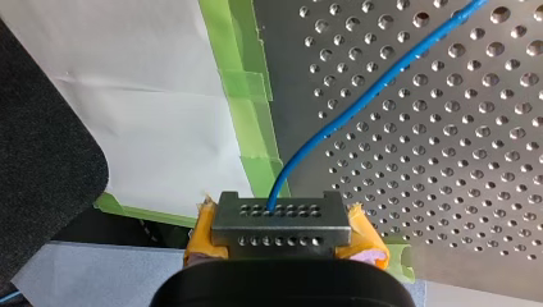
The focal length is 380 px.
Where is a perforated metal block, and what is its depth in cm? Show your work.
Position in the image: (300, 230)
Edge pixels: (213, 225), (348, 225)
Span in pixels = 348 − 213 = 135 px
Actual span ≈ 4.1 cm
Distance = focal length × actual span ÷ span in pixels = 380 × 4.1 ÷ 135 = 11.5 cm
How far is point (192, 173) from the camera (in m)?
0.428
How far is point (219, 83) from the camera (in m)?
0.320
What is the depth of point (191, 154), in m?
0.405
